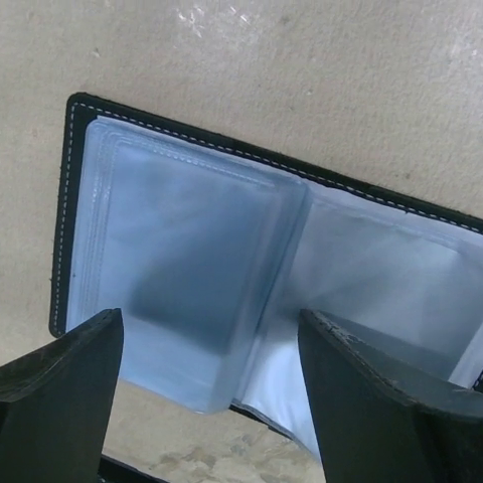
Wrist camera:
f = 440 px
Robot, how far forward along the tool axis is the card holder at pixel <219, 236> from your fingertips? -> Roughly 1.5 centimeters ahead of the tips.
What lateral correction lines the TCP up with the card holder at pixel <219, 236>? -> My estimate is 0.4 centimeters right.
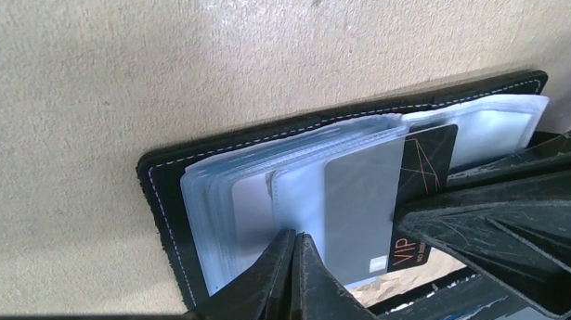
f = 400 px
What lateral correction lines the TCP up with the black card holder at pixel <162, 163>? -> My estimate is 3.6 centimeters left.
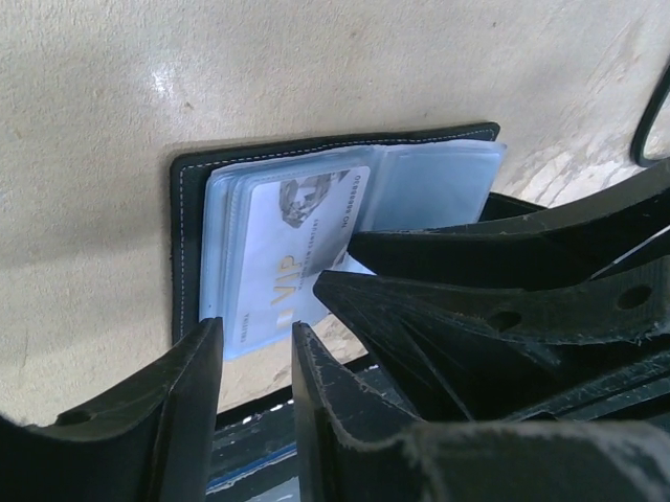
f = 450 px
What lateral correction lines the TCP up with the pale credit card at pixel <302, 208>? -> My estimate is 1.6 centimeters right.
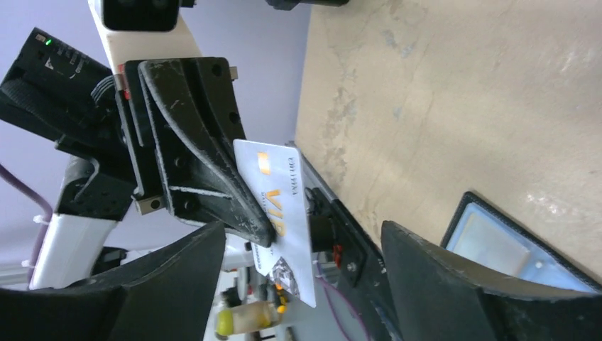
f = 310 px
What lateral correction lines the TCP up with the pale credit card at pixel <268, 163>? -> My estimate is 1.7 centimeters left.
